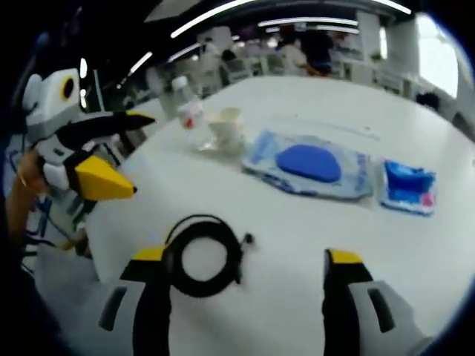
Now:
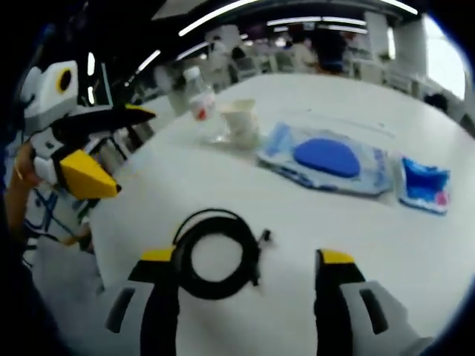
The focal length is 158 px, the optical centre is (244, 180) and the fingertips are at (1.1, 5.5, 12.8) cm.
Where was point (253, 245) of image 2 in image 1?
[236, 247]
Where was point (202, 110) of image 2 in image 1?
[189, 119]
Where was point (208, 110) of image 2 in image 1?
[196, 118]
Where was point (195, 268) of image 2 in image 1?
[185, 268]
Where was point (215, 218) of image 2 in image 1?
[202, 223]
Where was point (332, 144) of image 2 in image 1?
[315, 150]
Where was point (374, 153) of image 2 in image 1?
[357, 158]
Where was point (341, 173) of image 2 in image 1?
[321, 179]
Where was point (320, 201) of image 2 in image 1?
[301, 206]
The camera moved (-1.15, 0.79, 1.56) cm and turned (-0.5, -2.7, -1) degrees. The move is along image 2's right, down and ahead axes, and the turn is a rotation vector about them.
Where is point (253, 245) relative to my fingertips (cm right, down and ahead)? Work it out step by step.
In image 1: (236, 247)
Lens distortion: small
With the camera's turn undone = (236, 247) rotated by (0.5, 2.7, 1) degrees = (242, 245)
Parallax in x = 242 − 253 = -11 px
Pixels from centre = 242 − 244 = -2 px
Depth = (focal length × move right − pixels from centre × move ahead) ÷ parallax = (158 × (-1.15) − (-2) × 1.56) ÷ (-11) = (-181.7 − (-3.12)) ÷ (-11) = -178.58 ÷ (-11) = 16.2 cm
Right of the camera ≈ 1.0 cm
Down from the camera ≈ 7.1 cm
Offset = (right, down, depth) − fingertips = (1.0, 7.1, 16.2) − (1.1, 5.5, 12.8) = (-0.1, 1.6, 3.4) cm
Between the fingers? no
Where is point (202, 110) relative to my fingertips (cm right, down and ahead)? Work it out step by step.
In image 1: (189, 119)
Lens distortion: small
With the camera's turn undone = (189, 119) rotated by (0.5, 2.7, 1) degrees = (198, 117)
Parallax in y = 117 − 110 = 7 px, too small to triangulate
Depth ≈ 28.3 cm
Right of the camera ≈ -8.4 cm
Down from the camera ≈ -14.1 cm
Offset = (right, down, depth) − fingertips = (-8.4, -14.1, 28.3) − (1.1, 5.5, 12.8) = (-9.5, -19.6, 15.5) cm
Between the fingers? no
